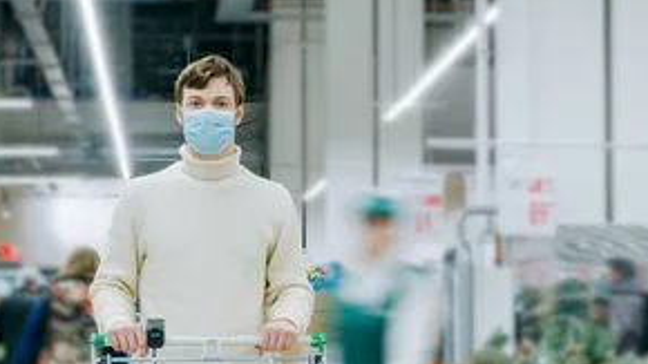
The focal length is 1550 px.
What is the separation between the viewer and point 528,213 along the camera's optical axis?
1173 centimetres

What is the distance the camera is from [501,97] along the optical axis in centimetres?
1281

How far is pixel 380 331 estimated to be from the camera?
1.52m

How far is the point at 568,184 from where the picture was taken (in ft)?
41.6

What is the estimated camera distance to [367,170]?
1787 cm

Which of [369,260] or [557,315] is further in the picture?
[557,315]

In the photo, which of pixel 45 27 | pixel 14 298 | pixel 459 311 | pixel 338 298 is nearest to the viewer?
pixel 338 298

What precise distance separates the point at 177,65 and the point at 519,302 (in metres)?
11.1

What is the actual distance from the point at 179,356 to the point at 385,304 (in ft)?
2.61

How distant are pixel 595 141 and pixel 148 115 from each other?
38.9ft

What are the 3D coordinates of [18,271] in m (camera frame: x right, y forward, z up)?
(-4.27, 21.53, -1.25)

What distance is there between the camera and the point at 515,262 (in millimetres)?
11587

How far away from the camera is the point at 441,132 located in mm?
27455

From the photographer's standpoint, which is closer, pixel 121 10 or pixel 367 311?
pixel 367 311

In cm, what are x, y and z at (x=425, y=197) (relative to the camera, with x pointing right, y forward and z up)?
(95, 1469, -15)

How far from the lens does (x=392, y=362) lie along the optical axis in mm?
1387

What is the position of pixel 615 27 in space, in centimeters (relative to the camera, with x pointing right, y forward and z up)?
(228, 1239, 120)

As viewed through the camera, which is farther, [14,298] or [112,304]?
[14,298]

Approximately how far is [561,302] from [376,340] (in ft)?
32.0

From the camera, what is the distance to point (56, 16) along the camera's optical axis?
73.2 feet

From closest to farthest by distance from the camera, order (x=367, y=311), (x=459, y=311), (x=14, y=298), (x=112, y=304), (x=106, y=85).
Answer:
(x=112, y=304), (x=367, y=311), (x=106, y=85), (x=14, y=298), (x=459, y=311)

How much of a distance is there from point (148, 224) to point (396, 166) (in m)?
17.2

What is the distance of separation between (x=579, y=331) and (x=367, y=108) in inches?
349
